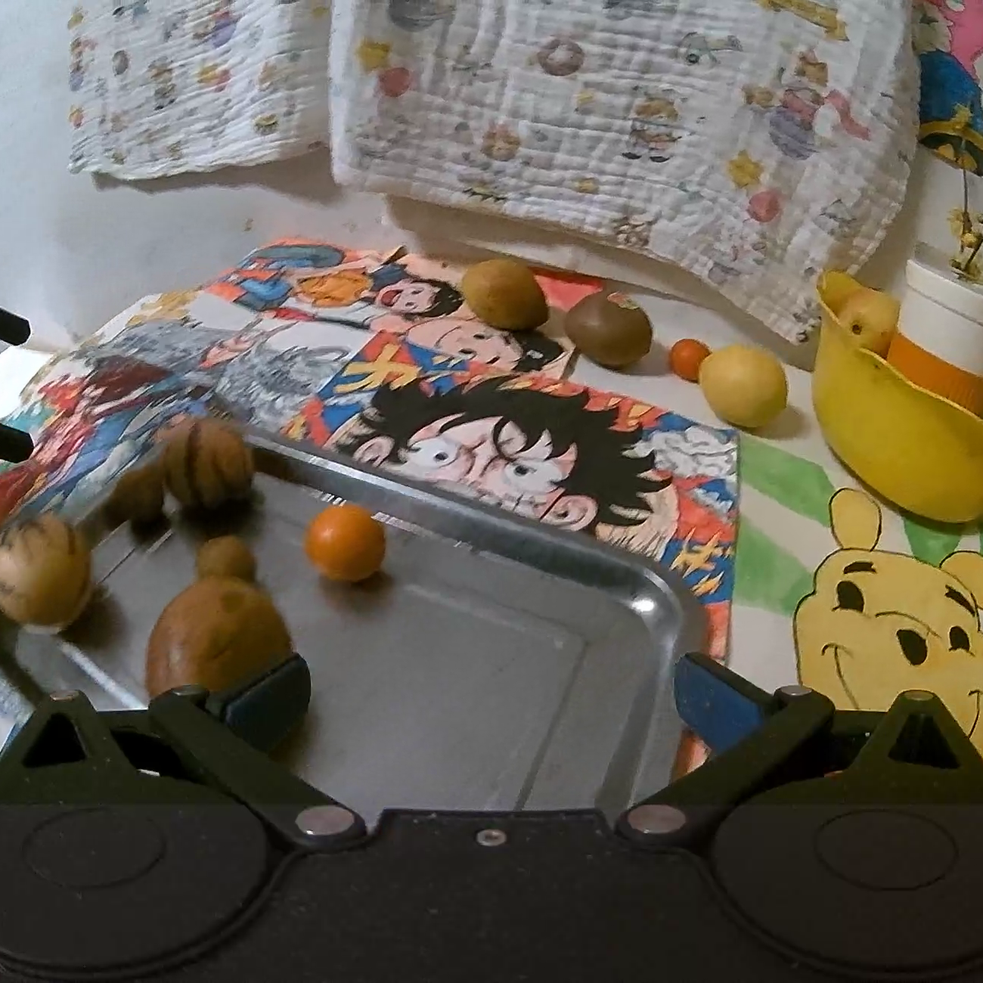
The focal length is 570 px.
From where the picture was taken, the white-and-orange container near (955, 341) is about 24.0 cm away.
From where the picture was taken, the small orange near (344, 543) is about 23.1 cm away.
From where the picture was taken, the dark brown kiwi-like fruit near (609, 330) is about 38.0 cm away.
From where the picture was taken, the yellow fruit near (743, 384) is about 33.7 cm away.
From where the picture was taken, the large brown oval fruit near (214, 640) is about 16.2 cm away.
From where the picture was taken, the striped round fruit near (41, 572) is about 18.1 cm away.
